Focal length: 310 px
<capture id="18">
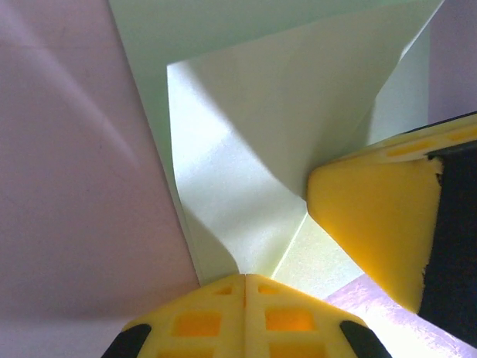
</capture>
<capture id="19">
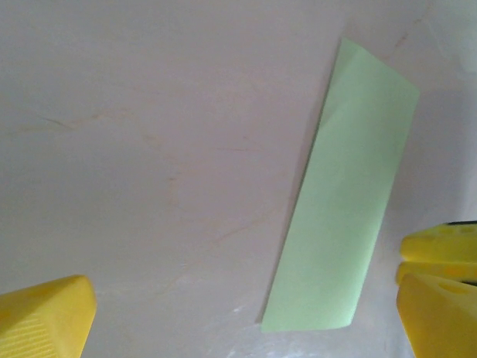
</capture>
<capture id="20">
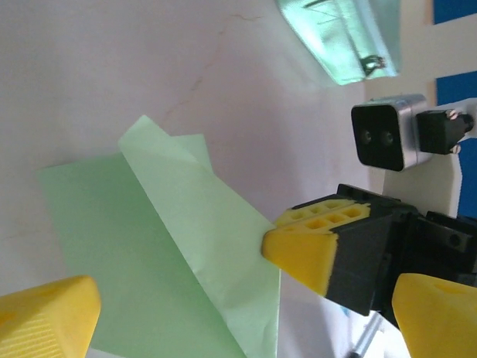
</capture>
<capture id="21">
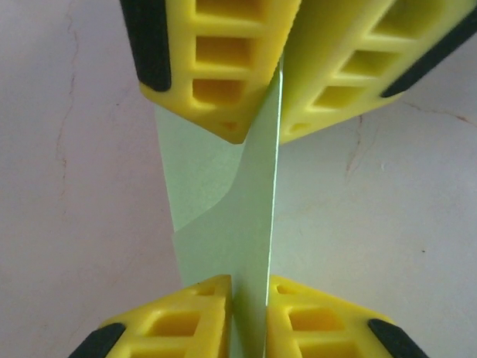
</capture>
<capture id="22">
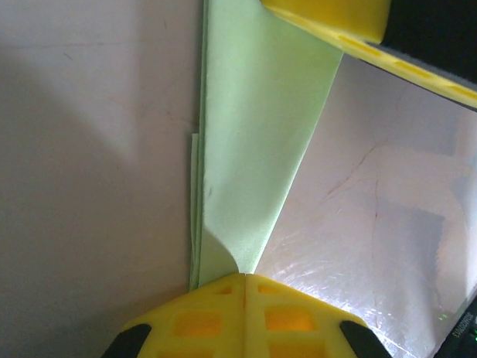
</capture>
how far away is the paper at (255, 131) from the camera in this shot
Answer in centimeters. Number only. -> 8
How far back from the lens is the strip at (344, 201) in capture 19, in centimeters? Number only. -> 22
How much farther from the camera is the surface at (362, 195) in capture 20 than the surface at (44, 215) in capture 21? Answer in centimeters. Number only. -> 4
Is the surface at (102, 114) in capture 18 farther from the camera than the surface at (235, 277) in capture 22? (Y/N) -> N
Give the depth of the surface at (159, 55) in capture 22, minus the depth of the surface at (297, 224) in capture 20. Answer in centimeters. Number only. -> -11
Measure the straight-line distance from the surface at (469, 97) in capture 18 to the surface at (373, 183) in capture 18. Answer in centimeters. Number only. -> 9
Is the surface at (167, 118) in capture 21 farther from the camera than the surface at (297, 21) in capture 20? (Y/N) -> N
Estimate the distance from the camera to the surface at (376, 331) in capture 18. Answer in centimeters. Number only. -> 14
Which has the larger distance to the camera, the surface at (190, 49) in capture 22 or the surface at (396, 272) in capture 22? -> surface at (396, 272) in capture 22
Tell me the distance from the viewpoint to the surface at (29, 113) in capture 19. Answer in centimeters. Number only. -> 11
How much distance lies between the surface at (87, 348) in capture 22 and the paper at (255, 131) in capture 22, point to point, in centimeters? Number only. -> 7
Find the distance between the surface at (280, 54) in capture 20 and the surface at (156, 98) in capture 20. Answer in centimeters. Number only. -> 20
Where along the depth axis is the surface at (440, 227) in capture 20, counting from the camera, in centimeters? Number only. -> 16
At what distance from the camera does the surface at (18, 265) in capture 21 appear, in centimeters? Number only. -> 15
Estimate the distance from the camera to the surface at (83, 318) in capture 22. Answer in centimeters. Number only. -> 7
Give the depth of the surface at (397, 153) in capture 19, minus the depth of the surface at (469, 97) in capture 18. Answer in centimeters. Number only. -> 13
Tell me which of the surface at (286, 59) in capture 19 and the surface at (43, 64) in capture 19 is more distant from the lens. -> surface at (286, 59) in capture 19
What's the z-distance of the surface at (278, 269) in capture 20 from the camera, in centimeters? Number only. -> 18
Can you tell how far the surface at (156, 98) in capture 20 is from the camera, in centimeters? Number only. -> 21
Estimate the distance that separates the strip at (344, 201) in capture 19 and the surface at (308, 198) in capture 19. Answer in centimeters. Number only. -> 4
